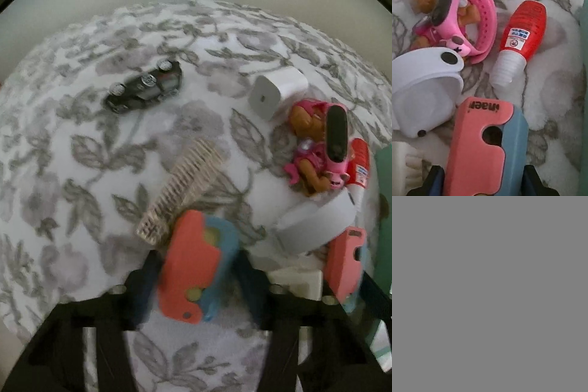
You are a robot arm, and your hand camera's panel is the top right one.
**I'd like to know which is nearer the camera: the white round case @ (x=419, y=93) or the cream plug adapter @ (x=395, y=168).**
the cream plug adapter

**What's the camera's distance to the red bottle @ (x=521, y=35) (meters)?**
0.136 m

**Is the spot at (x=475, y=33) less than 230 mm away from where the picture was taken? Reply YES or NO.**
YES

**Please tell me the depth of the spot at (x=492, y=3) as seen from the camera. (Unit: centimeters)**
15.1 cm

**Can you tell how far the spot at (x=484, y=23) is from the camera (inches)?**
6.2 in

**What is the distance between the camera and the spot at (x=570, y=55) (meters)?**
0.151 m

